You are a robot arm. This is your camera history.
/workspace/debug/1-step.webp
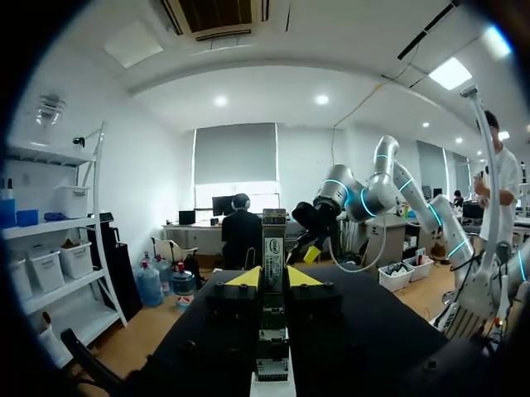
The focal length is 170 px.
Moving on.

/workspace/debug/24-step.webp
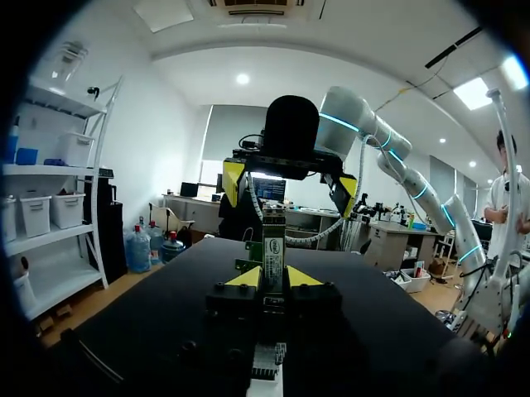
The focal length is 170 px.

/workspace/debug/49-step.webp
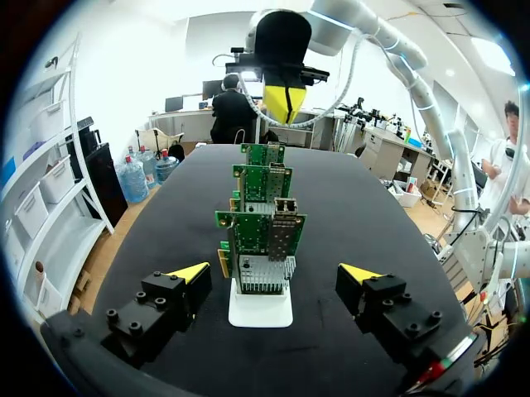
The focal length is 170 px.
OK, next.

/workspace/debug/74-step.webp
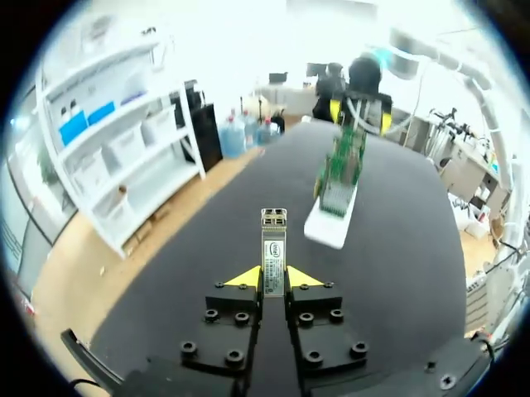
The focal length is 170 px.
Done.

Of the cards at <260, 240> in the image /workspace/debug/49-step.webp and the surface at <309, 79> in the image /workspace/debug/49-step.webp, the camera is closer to the cards at <260, 240> in the image /workspace/debug/49-step.webp.
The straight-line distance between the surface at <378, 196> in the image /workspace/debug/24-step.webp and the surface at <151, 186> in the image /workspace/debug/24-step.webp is 3.86 m.
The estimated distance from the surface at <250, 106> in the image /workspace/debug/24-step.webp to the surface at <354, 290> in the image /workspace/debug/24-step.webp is 3.44 m.
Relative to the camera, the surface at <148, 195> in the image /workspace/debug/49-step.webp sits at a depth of 1.53 m.
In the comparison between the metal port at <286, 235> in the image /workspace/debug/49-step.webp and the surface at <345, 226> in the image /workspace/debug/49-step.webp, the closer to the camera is the metal port at <286, 235> in the image /workspace/debug/49-step.webp.
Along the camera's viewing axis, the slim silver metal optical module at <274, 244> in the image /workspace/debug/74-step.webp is 0.10 m out.
